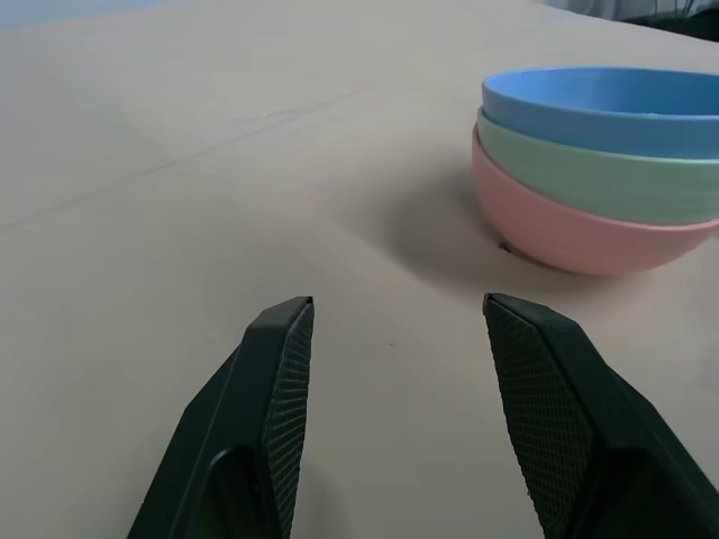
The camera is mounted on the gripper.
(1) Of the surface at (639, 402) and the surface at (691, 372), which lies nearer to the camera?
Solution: The surface at (639, 402)
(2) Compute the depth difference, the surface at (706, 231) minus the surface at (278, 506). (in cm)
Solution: 13.2 cm
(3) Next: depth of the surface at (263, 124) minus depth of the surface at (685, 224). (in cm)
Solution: 18.5 cm
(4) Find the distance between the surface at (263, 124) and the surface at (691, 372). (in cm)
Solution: 33.9 cm
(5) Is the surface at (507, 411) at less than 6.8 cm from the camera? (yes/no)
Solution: No
